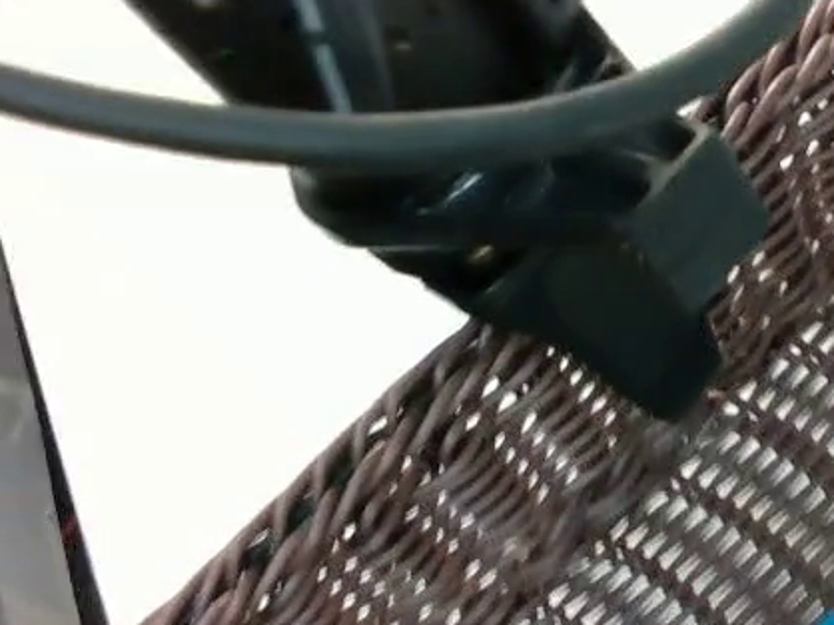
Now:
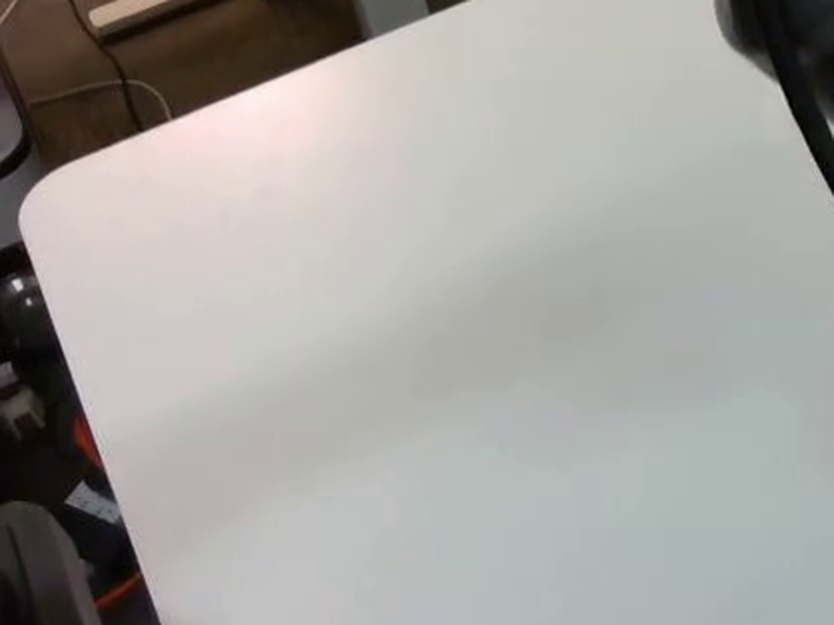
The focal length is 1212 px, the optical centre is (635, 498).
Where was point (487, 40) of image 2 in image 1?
out of view
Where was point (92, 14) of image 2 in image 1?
out of view
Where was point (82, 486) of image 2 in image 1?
hidden
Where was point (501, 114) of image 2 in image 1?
out of view
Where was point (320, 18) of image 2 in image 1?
out of view
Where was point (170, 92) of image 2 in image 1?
out of view
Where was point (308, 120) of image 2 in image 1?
out of view
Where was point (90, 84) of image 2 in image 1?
out of view
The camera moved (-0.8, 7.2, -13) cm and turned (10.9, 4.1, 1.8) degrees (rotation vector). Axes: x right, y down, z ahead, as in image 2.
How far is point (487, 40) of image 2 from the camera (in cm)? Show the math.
Same point in image 1: out of view, so can't triangulate
Depth ≈ 77.0 cm
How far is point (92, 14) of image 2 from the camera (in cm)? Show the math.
Same point in image 1: out of view, so can't triangulate
Depth ≈ 247.1 cm
